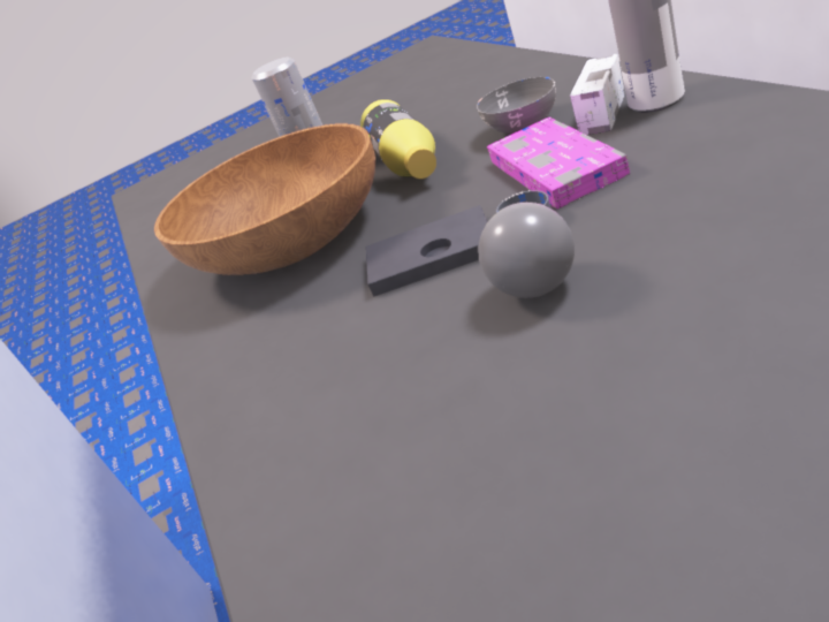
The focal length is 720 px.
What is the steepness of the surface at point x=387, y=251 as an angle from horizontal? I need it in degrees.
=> About 0°.
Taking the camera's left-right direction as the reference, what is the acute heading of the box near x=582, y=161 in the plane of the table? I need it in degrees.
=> About 72°.
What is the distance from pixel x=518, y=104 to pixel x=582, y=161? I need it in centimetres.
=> About 20.4 centimetres.
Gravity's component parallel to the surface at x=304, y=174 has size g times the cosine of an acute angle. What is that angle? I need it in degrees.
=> About 43°.
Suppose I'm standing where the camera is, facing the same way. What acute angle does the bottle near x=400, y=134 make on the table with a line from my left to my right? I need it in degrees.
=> About 73°.
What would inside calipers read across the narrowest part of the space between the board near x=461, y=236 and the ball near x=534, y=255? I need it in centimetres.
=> About 3.9 centimetres.
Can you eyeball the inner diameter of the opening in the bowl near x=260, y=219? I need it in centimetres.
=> About 21.9 centimetres.
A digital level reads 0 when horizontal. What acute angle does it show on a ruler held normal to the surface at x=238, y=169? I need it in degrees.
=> About 9°.
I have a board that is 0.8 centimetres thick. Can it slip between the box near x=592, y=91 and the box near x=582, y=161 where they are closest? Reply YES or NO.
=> YES.
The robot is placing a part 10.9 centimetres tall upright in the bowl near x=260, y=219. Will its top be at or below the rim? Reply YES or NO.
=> NO.
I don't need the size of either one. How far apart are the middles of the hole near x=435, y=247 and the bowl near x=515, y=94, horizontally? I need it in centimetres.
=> About 24.9 centimetres.
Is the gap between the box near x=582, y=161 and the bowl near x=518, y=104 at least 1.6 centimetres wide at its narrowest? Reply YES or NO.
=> NO.
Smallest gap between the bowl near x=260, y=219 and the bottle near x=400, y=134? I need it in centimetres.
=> About 1.7 centimetres.
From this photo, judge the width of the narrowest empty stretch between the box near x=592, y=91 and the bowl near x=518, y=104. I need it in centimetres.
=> About 2.9 centimetres.
